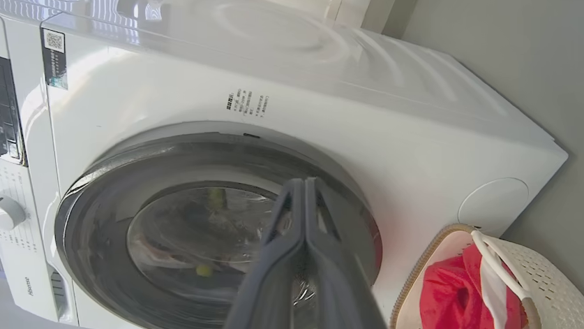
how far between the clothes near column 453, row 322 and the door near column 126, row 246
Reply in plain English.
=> That's roughly 46.6cm.
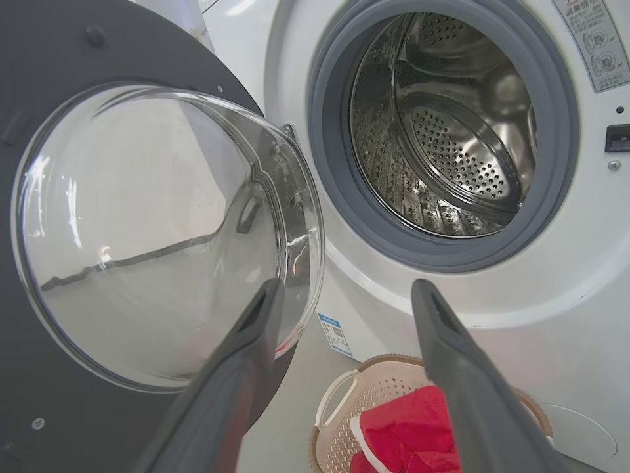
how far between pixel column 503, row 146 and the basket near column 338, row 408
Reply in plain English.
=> That's roughly 52.1cm.
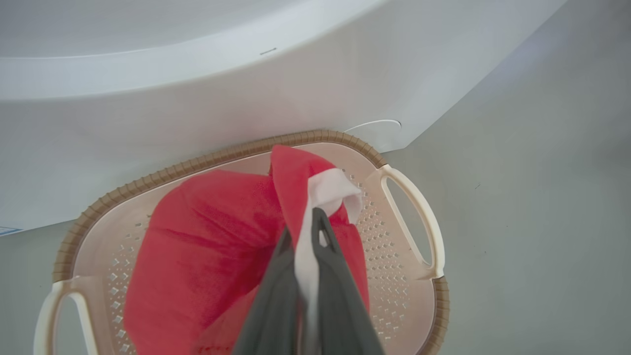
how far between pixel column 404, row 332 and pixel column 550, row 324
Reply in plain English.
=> That's roughly 29.9cm.
